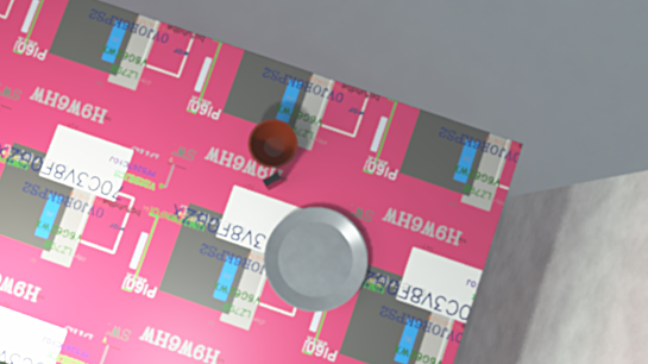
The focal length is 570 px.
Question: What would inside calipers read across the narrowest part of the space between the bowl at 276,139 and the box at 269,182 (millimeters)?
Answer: 12

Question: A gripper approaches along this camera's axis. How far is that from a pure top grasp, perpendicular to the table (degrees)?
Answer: 6

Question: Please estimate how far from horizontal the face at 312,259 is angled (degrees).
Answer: 0

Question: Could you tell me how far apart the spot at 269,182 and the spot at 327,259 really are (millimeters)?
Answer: 192

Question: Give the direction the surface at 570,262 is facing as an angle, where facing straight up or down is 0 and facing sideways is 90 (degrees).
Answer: 90

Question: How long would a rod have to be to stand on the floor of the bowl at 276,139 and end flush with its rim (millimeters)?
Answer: 38

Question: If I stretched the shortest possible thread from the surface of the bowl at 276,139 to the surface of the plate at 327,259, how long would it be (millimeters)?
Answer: 87

